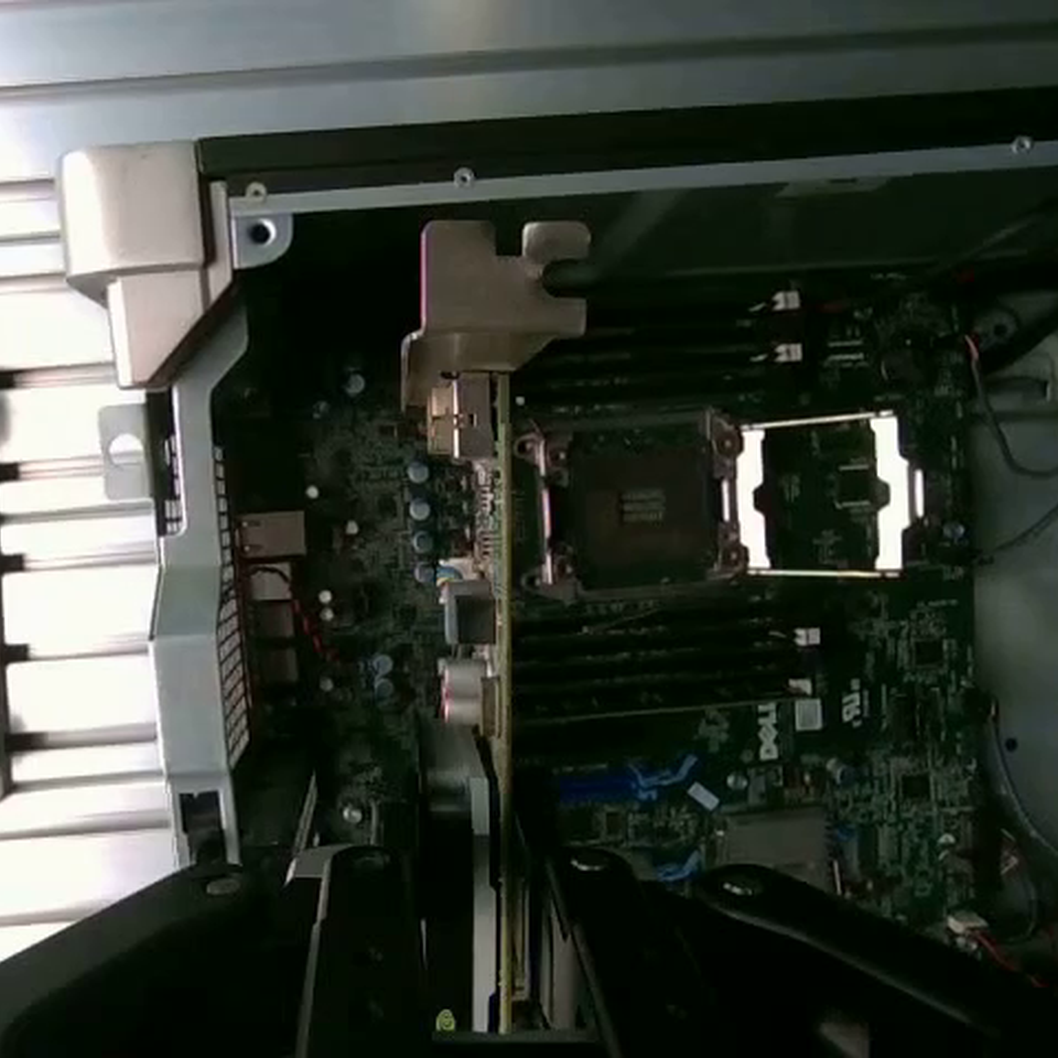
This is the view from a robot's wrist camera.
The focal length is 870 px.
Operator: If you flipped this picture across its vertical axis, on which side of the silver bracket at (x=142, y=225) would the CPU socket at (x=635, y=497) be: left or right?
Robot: Left.
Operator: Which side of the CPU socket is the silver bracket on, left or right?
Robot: Left.
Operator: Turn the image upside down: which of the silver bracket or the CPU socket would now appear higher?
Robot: The CPU socket.
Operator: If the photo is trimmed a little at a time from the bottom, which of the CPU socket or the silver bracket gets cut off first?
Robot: The CPU socket.
